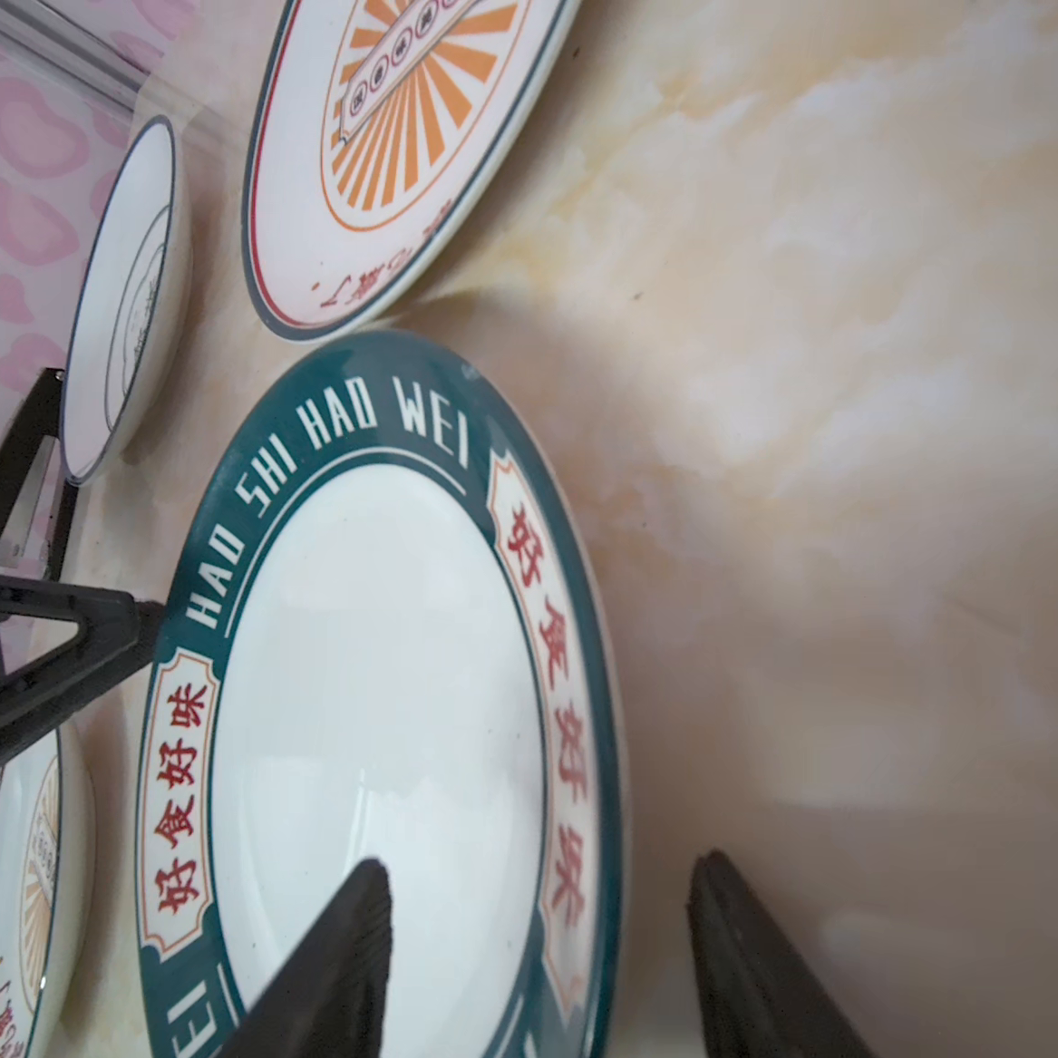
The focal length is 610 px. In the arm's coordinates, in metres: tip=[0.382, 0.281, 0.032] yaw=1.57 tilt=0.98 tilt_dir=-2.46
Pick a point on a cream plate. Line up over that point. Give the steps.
Cream plate: at (399, 84)
Where the gripper would land: (559, 885)
Error right in the image ≈ -0.065 m
Error up in the image ≈ 0.206 m
Image right, in the arm's axes = (cos(yaw), sin(yaw)) = (cos(1.57), sin(1.57)) = (0.001, 1.000)
Image up, in the arm's axes = (-sin(yaw), cos(yaw)) = (-1.000, 0.001)
Move = error right × image right + error up × image up = -0.065 × (0.001, 1.000) + 0.206 × (-1.000, 0.001) = (-0.206, -0.065) m
Target = tip + move = (0.382, 0.281) + (-0.206, -0.065) = (0.176, 0.216) m
Distance to move = √((-0.206)² + (-0.065)²) = 0.216 m
Lined up before moving (within 0.02 m)? 0.216 ≥ 0.02, so no
